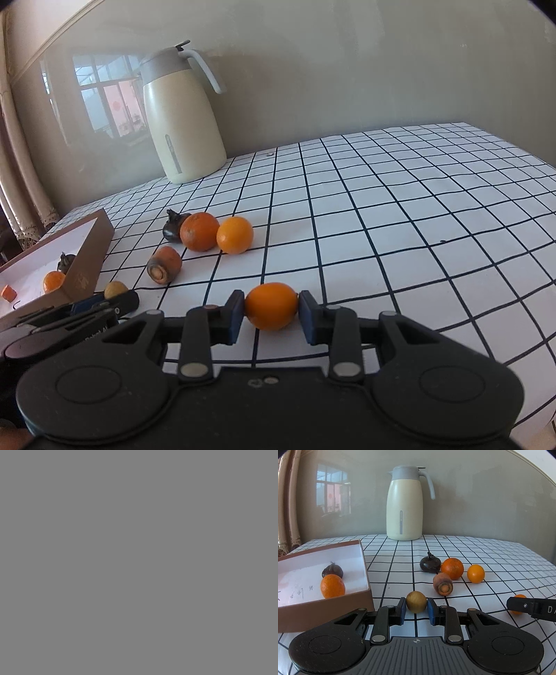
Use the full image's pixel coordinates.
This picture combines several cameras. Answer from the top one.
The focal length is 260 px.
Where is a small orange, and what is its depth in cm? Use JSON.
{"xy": [271, 306], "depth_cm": 13.0}
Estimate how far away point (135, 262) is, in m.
0.282
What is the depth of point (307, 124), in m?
0.522
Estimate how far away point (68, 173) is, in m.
0.595
